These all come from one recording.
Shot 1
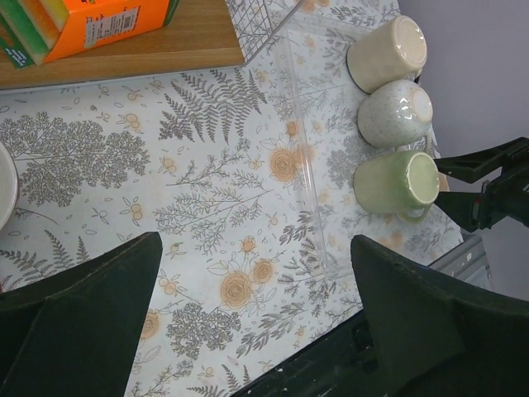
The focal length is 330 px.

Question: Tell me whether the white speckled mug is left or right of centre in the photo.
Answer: Right.

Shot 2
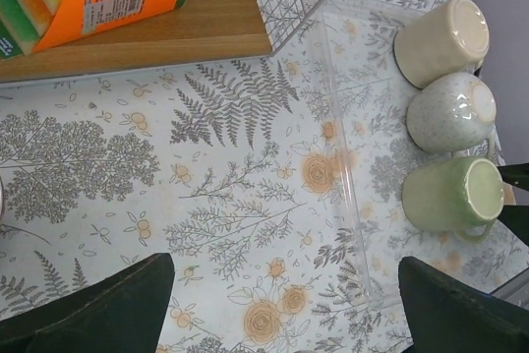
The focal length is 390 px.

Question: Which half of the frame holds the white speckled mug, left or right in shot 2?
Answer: Right.

